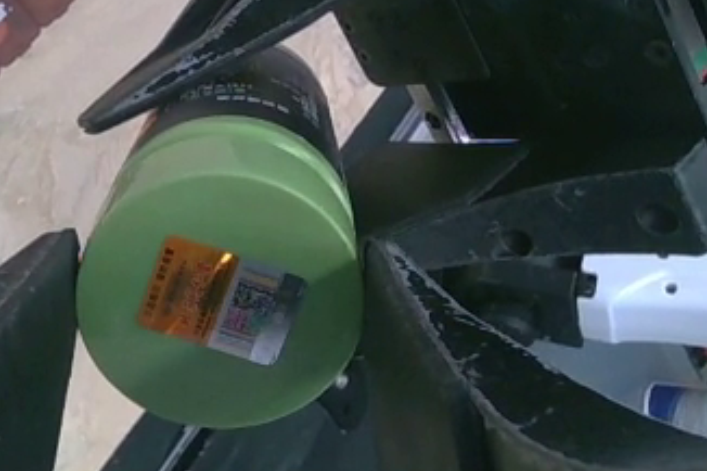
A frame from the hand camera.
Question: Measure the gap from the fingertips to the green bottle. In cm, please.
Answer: ~0.8 centimeters

